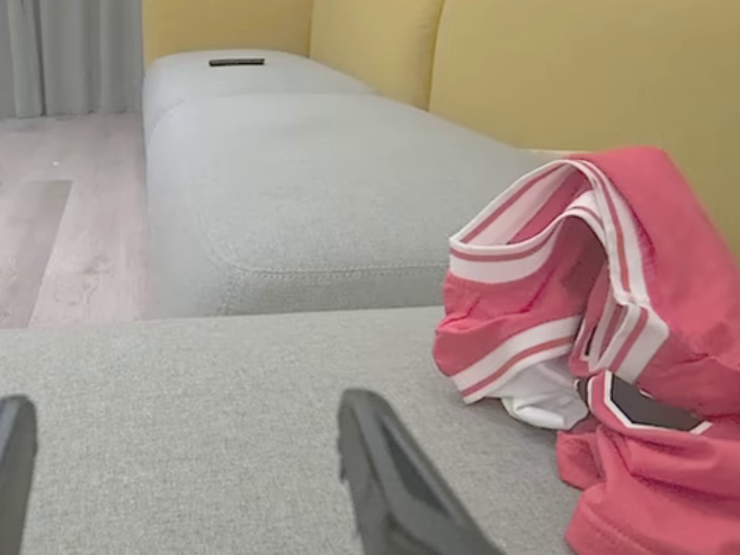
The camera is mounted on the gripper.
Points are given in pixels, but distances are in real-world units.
The direct distance between the spot at pixel (x=68, y=471) and the spot at pixel (x=483, y=386) works out to 8.3 inches.
Seen from the camera, of the spot at pixel (x=486, y=314) and the spot at pixel (x=632, y=482) the further one is the spot at pixel (x=486, y=314).
Depth-wise, of the spot at pixel (x=370, y=319) and the spot at pixel (x=557, y=265), the nearer is the spot at pixel (x=557, y=265).
The actual distance between the spot at pixel (x=370, y=319) and the spot at pixel (x=486, y=314) is close to 5.7 inches.
The distance between the lens and the spot at pixel (x=8, y=54) is 139.1 inches.
The distance from the camera to the spot at pixel (x=483, y=386) is 16.1 inches.
